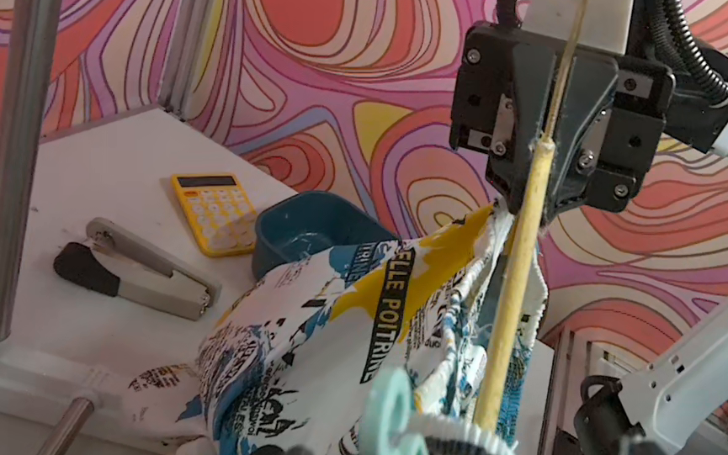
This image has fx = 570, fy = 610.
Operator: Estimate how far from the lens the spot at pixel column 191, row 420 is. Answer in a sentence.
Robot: In camera coordinates, the spot at pixel column 191, row 420 has a depth of 46.8 cm.
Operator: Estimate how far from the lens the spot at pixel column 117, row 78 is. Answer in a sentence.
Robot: In camera coordinates, the spot at pixel column 117, row 78 has a depth of 89.4 cm.
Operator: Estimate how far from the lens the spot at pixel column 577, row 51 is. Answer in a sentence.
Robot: In camera coordinates, the spot at pixel column 577, row 51 has a depth of 23.8 cm.
